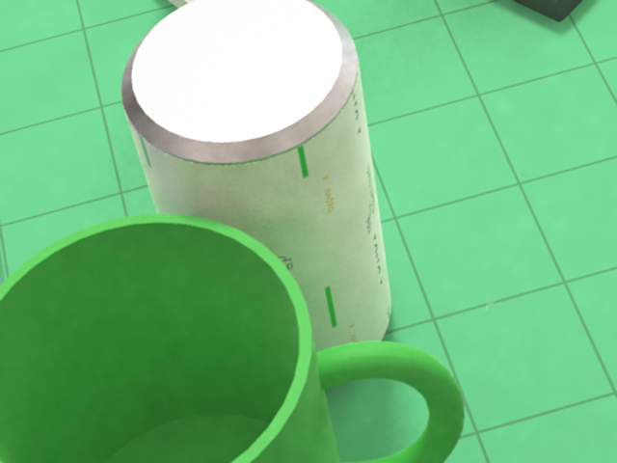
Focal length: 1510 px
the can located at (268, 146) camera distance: 396 mm
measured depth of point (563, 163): 535 mm
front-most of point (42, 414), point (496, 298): point (42, 414)
